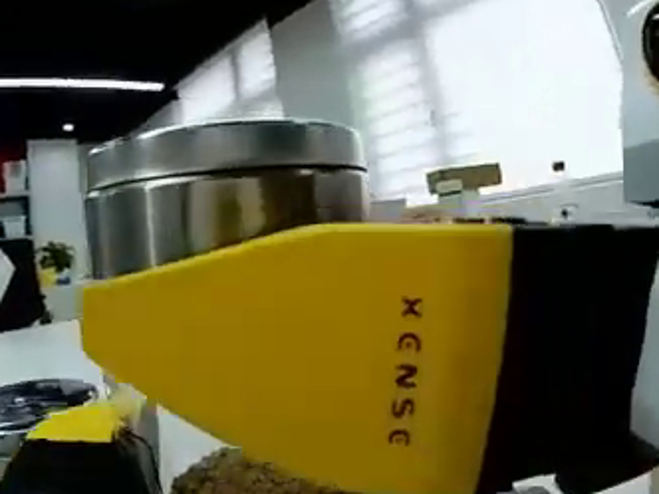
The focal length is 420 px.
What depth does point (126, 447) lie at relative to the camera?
0.254ft

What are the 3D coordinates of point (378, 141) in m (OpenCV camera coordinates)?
(0.317, -0.653, 2.560)

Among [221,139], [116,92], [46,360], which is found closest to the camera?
[221,139]

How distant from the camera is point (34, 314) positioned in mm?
894

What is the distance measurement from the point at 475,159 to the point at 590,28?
3.264ft

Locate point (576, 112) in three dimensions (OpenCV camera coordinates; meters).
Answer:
(1.278, -0.635, 1.762)

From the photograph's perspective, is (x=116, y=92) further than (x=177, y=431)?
Yes

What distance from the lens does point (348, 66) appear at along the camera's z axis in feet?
8.572

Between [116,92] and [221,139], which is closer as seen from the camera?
[221,139]

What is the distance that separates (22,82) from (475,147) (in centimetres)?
350.7

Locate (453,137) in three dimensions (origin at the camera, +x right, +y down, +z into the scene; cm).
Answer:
(72.0, -60.1, 224.7)

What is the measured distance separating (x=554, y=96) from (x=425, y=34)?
858mm

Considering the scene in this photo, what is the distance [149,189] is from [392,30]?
8.804 feet

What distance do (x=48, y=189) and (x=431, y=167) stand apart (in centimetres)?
428.4

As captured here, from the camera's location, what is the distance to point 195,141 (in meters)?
0.062

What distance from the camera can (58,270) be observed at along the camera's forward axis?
2.622 metres

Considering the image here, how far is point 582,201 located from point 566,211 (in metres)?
1.175

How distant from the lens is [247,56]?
325.1 centimetres

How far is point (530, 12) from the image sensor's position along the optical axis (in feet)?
5.854

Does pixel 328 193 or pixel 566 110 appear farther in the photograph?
pixel 566 110

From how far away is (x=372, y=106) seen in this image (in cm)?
254.9

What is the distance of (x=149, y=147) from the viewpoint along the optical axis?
0.062 meters

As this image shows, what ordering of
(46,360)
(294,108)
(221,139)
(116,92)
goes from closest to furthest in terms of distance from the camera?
1. (221,139)
2. (46,360)
3. (294,108)
4. (116,92)
